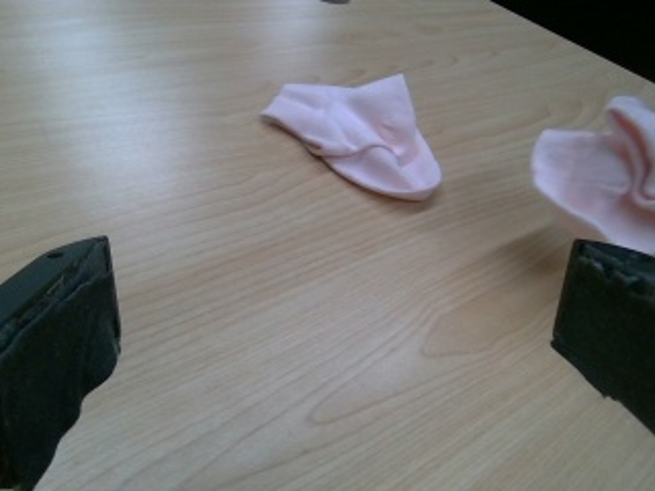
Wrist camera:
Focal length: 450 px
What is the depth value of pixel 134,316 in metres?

0.170 metres.

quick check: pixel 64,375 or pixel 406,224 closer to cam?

Pixel 64,375.

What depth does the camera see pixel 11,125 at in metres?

0.230 metres.

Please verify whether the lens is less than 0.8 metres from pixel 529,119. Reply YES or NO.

YES.

